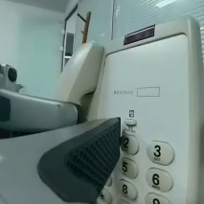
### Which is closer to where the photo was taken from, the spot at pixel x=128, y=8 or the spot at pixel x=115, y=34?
The spot at pixel x=128, y=8.

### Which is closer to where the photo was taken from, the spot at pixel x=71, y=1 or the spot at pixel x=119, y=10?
The spot at pixel x=119, y=10.

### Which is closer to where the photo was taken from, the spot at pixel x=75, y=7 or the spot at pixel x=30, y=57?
The spot at pixel x=75, y=7.

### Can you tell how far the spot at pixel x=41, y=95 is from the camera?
About 3.22 metres.

